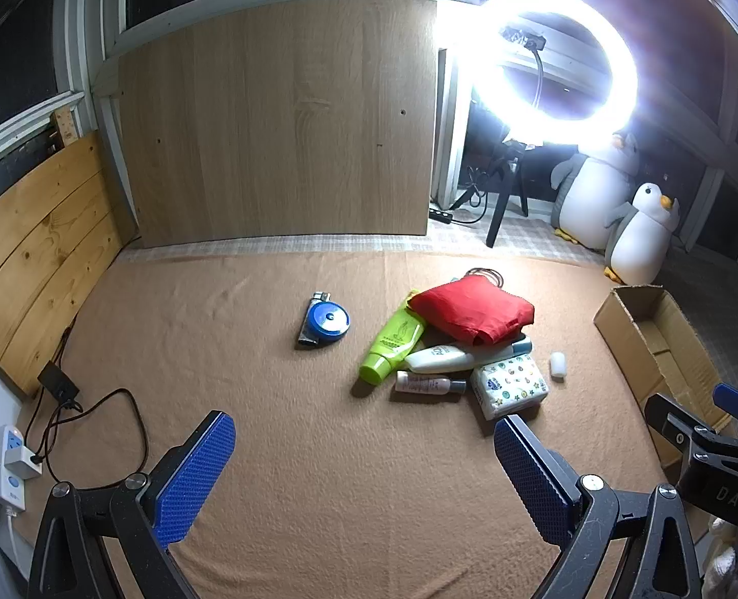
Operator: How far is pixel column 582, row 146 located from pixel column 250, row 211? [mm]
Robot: Approximately 633mm.
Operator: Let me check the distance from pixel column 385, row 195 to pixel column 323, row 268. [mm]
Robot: Approximately 158mm.
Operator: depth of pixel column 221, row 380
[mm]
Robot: Approximately 311mm.
